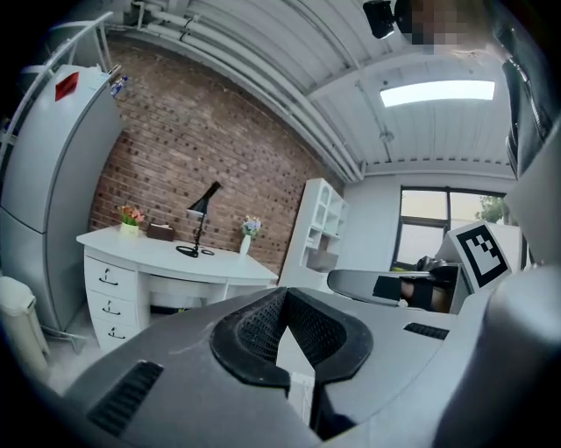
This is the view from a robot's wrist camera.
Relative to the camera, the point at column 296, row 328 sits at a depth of 0.1 m.
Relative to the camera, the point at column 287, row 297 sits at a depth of 0.1 m.
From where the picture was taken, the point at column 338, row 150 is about 1.9 m away.
